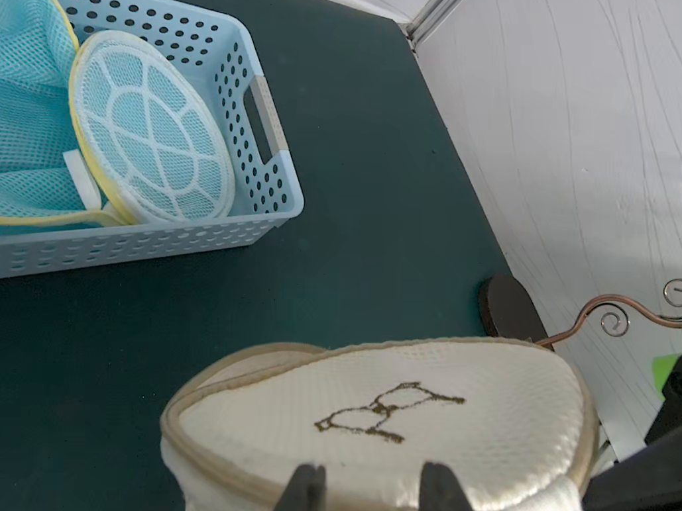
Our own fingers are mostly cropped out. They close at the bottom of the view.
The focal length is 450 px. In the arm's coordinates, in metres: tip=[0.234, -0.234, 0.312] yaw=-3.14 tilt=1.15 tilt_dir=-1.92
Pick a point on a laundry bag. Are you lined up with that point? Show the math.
Laundry bag: pixel (366, 405)
Spot straight below the gripper: (338, 494)
Gap right in the image ≈ 0.027 m
Gap up in the image ≈ 0.027 m
Image right, in the arm's axes = (cos(yaw), sin(yaw)) = (cos(-3.14), sin(-3.14)) = (-1.000, -0.002)
Image up, in the arm's axes = (-sin(yaw), cos(yaw)) = (0.002, -1.000)
Move = gap right × image right + gap up × image up = 0.027 × (-1.000, -0.002) + 0.027 × (0.002, -1.000) = (-0.027, -0.027) m
Target = tip + move = (0.234, -0.234) + (-0.027, -0.027) = (0.207, -0.261) m
Distance to move = √((-0.027)² + (-0.027)²) = 0.038 m
Lined up (within 0.02 m)? 0.038 ≥ 0.02, so no
